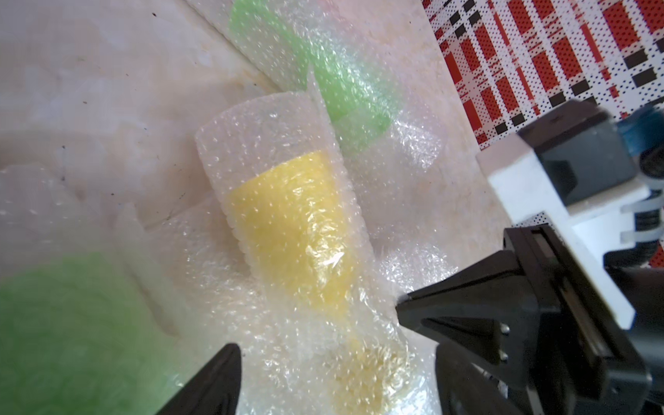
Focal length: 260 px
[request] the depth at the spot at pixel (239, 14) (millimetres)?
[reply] 229 mm.
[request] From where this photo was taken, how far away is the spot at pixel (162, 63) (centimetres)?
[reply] 22.4 cm.
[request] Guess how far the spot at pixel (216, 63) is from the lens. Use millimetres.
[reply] 252 mm.
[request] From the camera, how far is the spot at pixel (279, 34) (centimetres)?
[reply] 23.2 cm.
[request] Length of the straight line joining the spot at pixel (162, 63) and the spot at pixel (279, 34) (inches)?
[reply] 4.0 in.
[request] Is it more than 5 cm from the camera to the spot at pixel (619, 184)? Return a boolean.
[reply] True
